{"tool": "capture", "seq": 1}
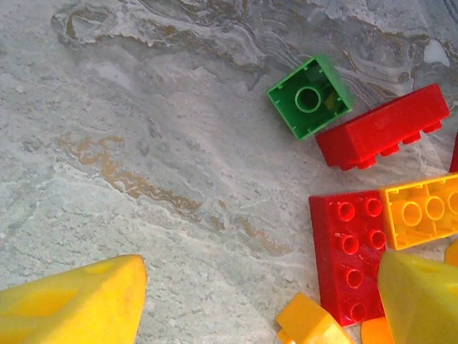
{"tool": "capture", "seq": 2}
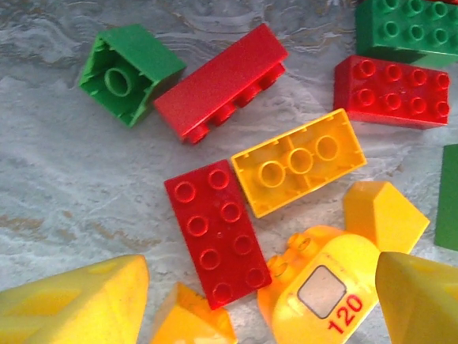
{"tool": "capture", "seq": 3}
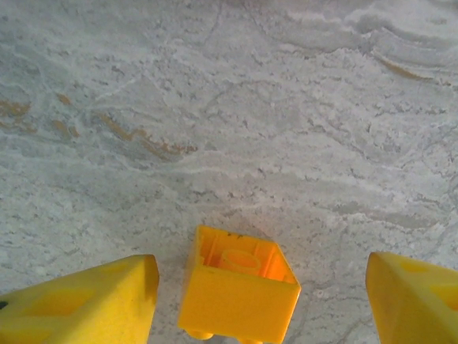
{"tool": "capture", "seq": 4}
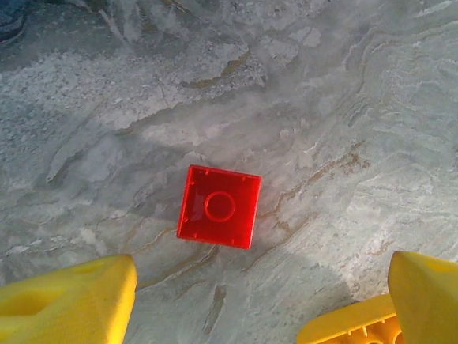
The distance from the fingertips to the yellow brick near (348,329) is 69 millimetres.
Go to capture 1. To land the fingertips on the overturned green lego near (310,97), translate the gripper 25 millimetres right, 29 millimetres up and 90 millimetres forward.
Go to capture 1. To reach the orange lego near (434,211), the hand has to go right.
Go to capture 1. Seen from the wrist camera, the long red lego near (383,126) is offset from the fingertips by 60 millimetres right.
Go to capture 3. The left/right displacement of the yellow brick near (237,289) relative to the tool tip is 6 millimetres left.
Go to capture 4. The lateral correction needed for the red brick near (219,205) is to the left.
